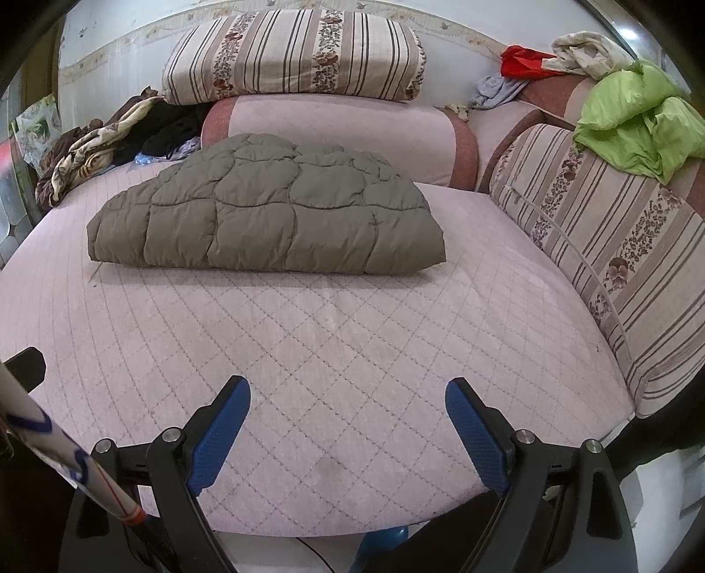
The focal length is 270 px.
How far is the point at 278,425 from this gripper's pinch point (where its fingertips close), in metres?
0.126

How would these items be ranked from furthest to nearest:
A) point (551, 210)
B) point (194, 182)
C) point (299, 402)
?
point (551, 210) → point (194, 182) → point (299, 402)

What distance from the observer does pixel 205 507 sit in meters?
0.151

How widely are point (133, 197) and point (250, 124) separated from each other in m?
0.432

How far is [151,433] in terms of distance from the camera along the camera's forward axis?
0.178 meters

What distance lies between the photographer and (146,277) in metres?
0.308

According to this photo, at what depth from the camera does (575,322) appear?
36.0cm

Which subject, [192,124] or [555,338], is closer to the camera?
[555,338]

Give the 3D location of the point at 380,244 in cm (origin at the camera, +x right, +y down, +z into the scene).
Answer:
(3.9, -7.2, 32.8)

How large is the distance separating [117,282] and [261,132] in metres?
0.518

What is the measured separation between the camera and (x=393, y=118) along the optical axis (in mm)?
613

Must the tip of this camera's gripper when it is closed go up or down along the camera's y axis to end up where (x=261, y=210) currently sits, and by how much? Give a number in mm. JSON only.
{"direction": "up", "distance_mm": 150}

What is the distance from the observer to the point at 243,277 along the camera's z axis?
336mm

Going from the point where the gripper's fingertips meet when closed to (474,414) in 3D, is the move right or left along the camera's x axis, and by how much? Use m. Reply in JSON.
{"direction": "right", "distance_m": 0.045}

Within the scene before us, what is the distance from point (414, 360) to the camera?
0.284 meters

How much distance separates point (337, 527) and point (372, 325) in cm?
21.8

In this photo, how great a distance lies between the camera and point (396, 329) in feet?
1.022

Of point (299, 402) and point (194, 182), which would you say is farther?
point (194, 182)

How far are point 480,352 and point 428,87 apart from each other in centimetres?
94.3

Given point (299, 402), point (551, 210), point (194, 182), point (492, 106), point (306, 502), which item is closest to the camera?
point (306, 502)

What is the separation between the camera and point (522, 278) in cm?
42.9

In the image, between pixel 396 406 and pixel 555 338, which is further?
pixel 555 338

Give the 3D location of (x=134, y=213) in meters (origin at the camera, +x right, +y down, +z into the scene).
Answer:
(-0.286, -0.121, 0.262)

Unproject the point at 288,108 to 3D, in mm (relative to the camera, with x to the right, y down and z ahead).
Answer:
(-160, -518, 570)

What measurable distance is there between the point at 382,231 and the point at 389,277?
0.075 meters

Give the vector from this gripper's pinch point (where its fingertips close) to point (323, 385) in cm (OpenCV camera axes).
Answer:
(-2.5, 4.1, 12.0)

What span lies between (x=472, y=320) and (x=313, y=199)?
0.261 metres
